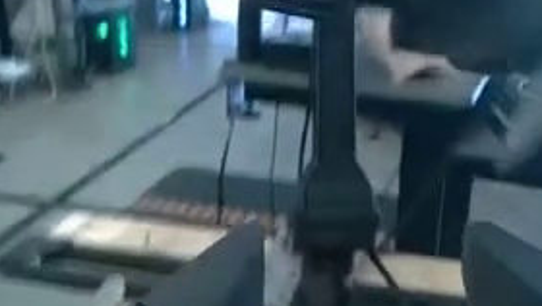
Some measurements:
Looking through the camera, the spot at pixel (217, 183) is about 3.189 m away.
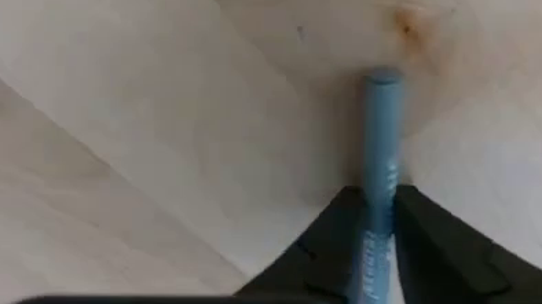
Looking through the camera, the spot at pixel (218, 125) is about 0.085 m away.
